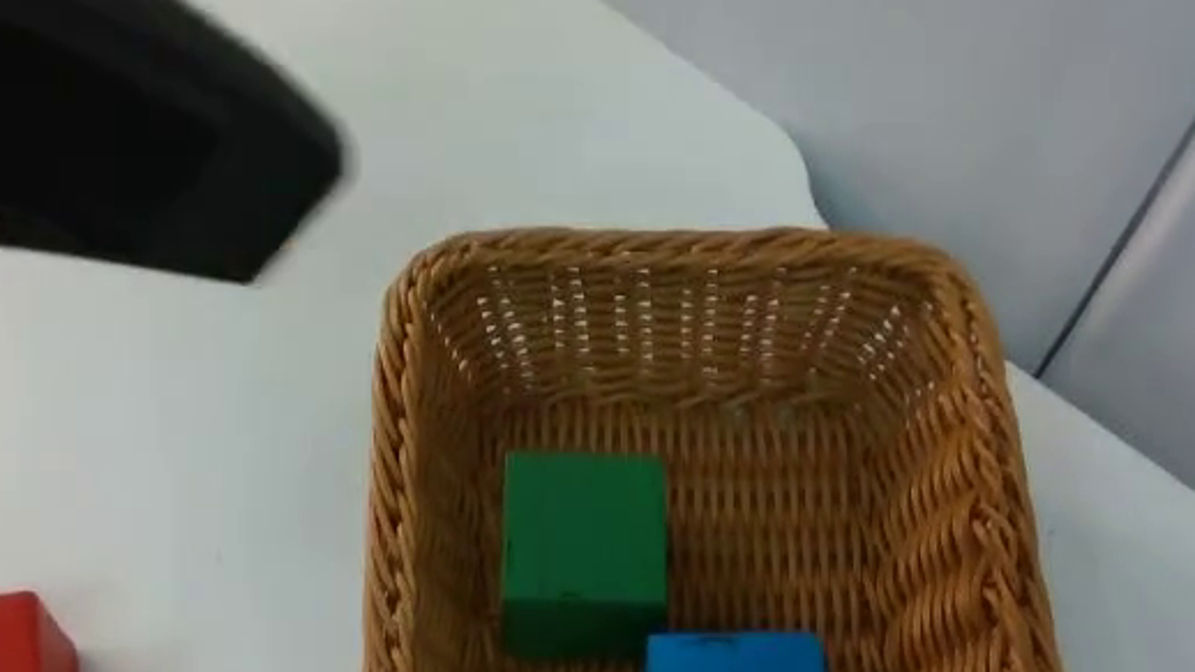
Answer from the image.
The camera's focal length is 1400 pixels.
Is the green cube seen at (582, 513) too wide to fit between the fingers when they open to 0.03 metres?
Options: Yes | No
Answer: Yes
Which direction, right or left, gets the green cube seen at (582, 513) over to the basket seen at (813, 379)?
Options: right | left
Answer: right
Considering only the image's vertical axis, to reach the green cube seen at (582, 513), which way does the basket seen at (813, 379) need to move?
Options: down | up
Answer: down
